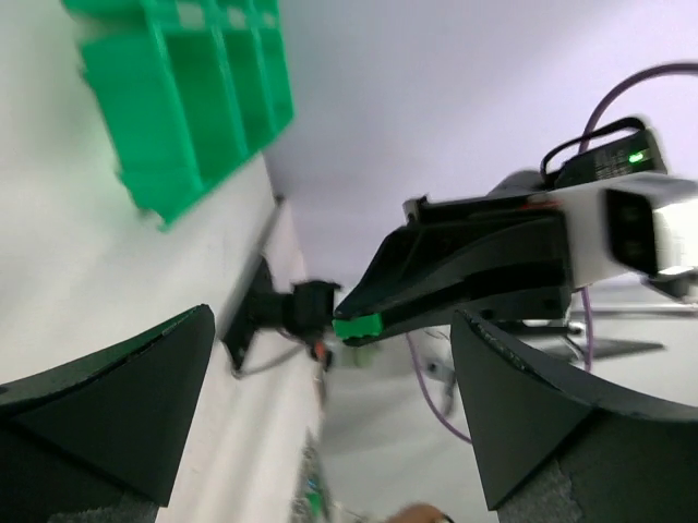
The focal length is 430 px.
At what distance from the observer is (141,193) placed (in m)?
0.411

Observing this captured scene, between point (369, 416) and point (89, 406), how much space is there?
1108mm

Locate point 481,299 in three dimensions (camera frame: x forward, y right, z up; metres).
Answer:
(0.235, 0.074, -0.019)

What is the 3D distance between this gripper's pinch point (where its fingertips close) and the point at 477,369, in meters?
0.053

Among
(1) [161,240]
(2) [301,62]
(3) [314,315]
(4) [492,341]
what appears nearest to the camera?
(4) [492,341]

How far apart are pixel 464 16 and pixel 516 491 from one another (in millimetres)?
707

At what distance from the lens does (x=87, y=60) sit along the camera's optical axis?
0.359 m

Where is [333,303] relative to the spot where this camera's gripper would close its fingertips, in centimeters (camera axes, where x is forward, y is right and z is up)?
(47.9, -1.5, -4.0)

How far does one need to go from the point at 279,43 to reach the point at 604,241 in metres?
0.565

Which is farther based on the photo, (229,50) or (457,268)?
(229,50)

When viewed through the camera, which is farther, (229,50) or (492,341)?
(229,50)

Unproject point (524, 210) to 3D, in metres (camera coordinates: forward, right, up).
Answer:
(0.227, 0.094, 0.029)

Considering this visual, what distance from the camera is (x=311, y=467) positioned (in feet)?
3.056

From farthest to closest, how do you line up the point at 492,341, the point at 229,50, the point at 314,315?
the point at 314,315 > the point at 229,50 > the point at 492,341

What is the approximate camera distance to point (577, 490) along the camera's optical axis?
69 mm

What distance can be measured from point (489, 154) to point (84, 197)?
2.108ft

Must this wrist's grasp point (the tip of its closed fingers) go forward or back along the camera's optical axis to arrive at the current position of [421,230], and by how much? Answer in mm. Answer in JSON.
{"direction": "forward", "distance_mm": 109}

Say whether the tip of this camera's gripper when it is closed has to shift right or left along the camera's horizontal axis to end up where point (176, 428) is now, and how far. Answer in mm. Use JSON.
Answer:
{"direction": "left", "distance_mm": 42}

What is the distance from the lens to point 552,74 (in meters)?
0.668

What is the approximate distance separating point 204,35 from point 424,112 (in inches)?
16.40

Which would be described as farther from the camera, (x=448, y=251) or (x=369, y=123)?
(x=369, y=123)

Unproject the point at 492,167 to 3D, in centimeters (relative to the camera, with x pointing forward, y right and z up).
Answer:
(77.8, 26.5, 17.7)

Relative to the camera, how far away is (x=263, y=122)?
59.0cm

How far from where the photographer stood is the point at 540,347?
558 millimetres

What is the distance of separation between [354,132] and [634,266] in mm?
625

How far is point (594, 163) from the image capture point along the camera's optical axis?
0.901ft

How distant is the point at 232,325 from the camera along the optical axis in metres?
0.599
